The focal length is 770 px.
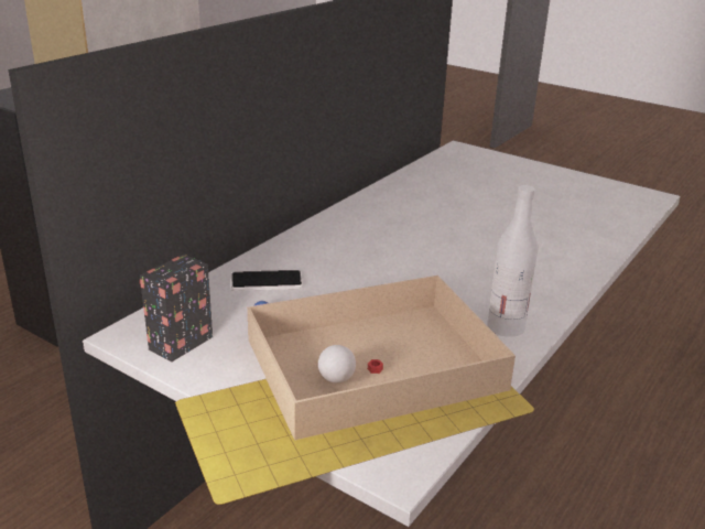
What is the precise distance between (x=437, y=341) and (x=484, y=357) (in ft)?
0.338

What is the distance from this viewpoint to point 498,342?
137.9 cm

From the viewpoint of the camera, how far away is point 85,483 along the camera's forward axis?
1.688 metres

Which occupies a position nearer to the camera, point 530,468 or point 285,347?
point 285,347

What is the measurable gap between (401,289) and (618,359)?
4.354 ft

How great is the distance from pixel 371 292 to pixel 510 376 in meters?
0.330

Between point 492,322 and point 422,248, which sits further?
point 422,248

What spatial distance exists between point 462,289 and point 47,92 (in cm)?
91.3

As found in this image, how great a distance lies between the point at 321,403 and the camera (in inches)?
48.35

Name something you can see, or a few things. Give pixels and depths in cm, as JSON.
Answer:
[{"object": "phone", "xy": [266, 280], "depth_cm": 168.0}, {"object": "ball", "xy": [337, 364], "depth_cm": 133.5}, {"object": "box", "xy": [176, 306], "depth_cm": 138.4}, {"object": "bottle", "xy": [514, 270], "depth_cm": 145.8}]

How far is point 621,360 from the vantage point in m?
2.585

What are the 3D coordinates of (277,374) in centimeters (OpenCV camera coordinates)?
(-12.6, 18.3, 129.4)

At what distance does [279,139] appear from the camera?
73.60 inches

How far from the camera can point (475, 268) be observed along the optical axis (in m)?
1.774

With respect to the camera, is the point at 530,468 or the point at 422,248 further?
the point at 530,468

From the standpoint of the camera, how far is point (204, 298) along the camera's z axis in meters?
1.437

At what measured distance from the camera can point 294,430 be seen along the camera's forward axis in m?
1.234

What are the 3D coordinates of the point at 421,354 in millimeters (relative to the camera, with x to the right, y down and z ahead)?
(130, 169, 1459)
